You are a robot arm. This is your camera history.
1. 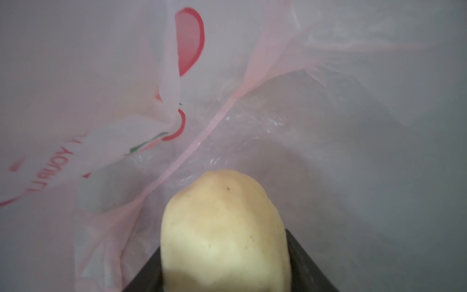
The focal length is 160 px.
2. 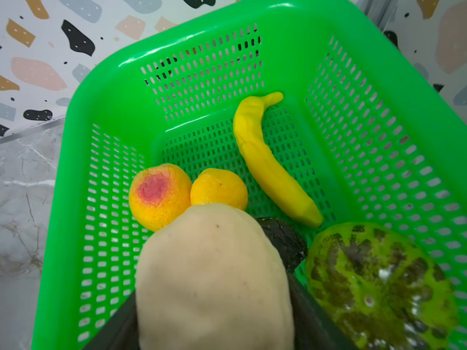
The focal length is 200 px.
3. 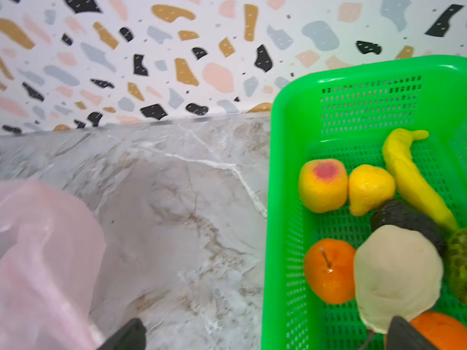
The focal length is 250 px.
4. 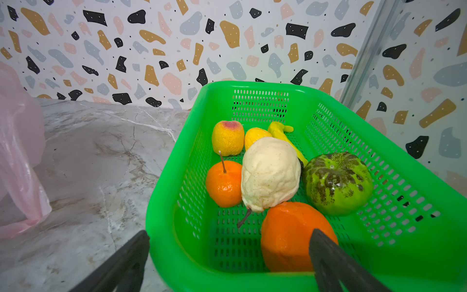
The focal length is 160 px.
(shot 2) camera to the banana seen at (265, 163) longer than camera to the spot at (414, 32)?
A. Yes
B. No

B. No

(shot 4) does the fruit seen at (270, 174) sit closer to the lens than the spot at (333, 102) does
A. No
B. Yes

B. Yes

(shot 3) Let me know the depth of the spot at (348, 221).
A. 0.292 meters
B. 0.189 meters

A. 0.292 meters

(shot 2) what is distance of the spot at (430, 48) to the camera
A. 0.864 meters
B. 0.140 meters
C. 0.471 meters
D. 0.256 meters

D. 0.256 meters

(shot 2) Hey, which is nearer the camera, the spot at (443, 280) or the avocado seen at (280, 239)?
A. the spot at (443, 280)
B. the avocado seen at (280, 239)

A. the spot at (443, 280)

